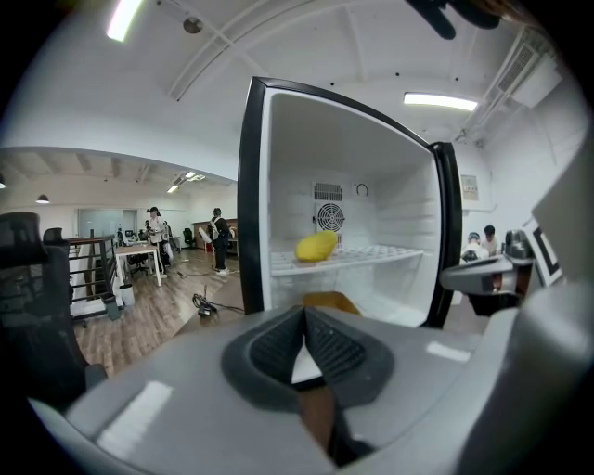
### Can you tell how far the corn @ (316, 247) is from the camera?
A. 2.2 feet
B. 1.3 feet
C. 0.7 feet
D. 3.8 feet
C

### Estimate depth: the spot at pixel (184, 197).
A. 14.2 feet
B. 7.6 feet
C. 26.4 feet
A

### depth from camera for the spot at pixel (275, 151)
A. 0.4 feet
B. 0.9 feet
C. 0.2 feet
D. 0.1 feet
B

